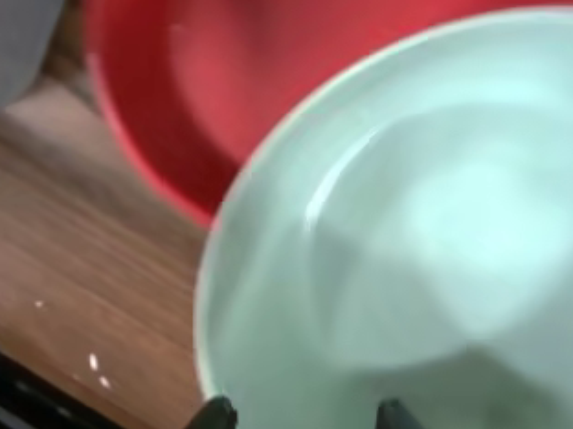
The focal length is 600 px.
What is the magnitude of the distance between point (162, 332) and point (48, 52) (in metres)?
0.09

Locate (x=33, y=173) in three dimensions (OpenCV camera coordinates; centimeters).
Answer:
(-7.7, -1.3, 18.4)

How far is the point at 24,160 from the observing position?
0.18 m

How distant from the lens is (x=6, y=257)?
0.659ft

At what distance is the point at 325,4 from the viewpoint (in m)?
0.14

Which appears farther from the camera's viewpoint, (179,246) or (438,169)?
(179,246)

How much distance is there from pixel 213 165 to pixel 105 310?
0.231 feet

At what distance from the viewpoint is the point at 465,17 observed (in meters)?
0.14

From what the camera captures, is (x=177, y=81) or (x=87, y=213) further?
(x=87, y=213)

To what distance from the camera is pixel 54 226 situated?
0.19 metres

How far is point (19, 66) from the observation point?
0.16 m

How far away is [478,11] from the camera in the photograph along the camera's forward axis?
0.14m

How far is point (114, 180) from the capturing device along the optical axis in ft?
0.58

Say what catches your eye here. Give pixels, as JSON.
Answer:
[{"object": "mint bowl", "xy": [513, 246]}]

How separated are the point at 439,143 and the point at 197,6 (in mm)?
70

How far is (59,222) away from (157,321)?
4.4 centimetres

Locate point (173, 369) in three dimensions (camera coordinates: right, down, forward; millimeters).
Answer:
(-38, 53, 204)

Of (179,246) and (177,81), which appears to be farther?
(179,246)
